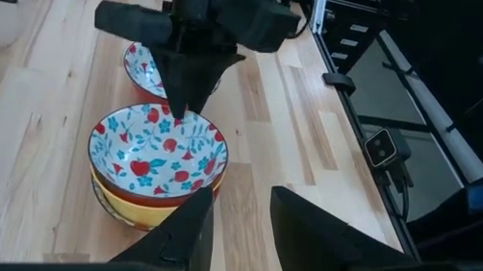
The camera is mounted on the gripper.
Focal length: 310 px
**Question:** Seen through the back of a slide of this image, which side holds the plain yellow bowl near (149,216), right or left?
**Answer:** Right

**Question:** Is it false that the plain yellow bowl near (149,216) sits right of the photo's centre?
**Answer:** Yes

